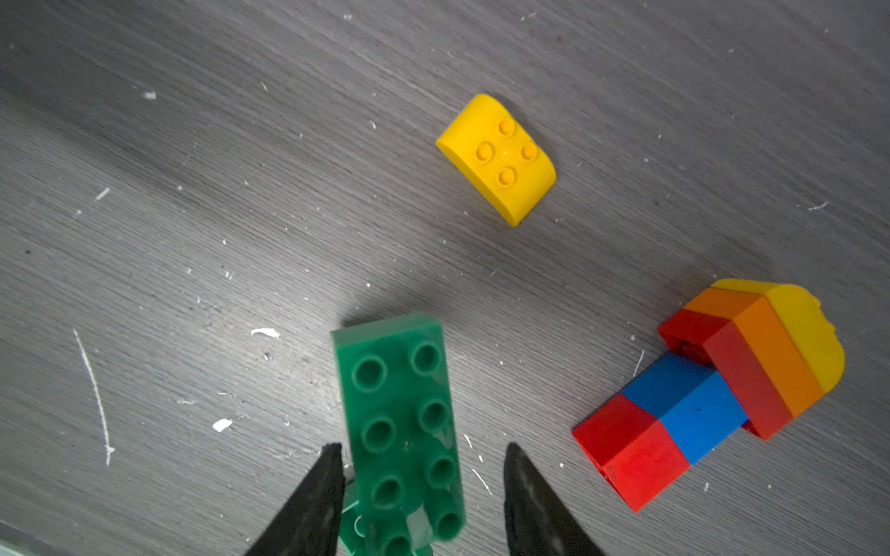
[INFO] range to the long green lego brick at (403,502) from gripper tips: 14 mm.
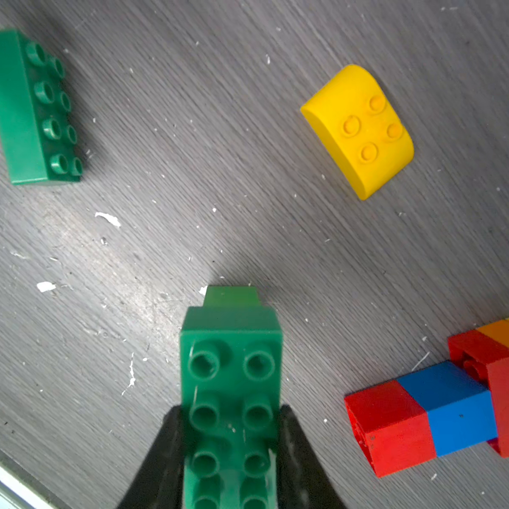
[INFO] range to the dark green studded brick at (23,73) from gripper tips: 165 mm.
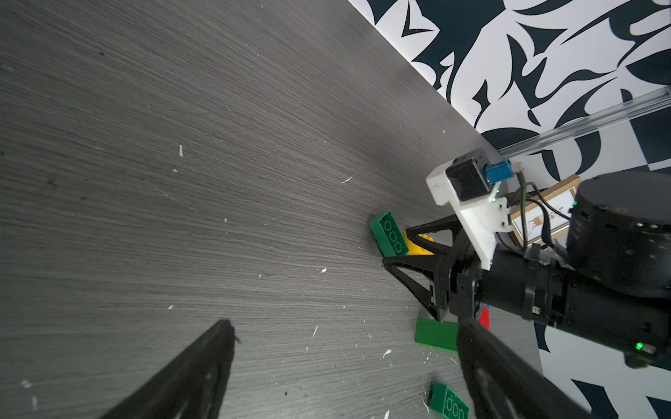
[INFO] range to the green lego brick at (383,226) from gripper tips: 228 mm.
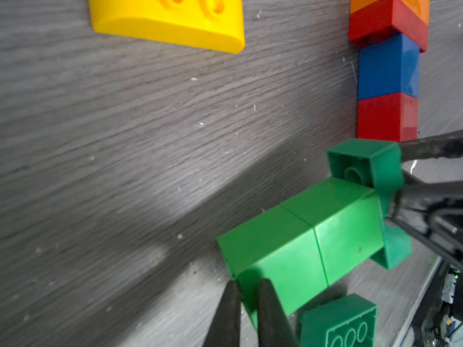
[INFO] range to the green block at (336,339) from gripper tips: 97 mm.
